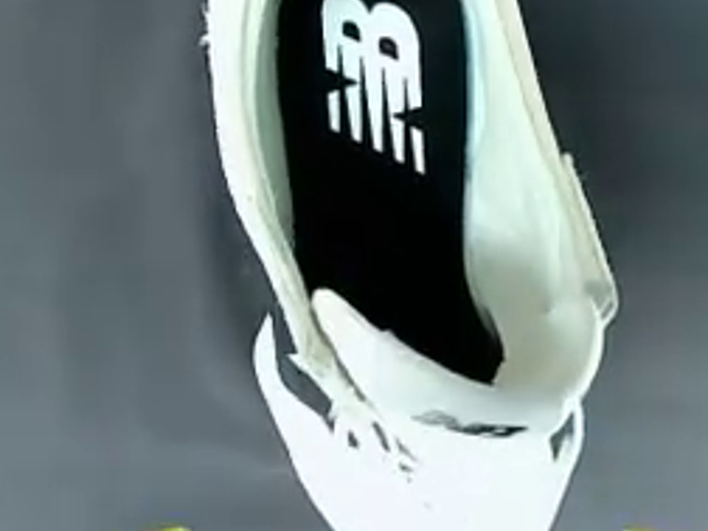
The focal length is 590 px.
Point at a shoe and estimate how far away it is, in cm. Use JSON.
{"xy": [411, 209], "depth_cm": 19.0}
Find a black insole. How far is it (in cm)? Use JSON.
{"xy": [375, 96], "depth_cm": 17.2}
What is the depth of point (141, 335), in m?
0.230
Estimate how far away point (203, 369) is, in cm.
24.0
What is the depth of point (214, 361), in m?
0.239
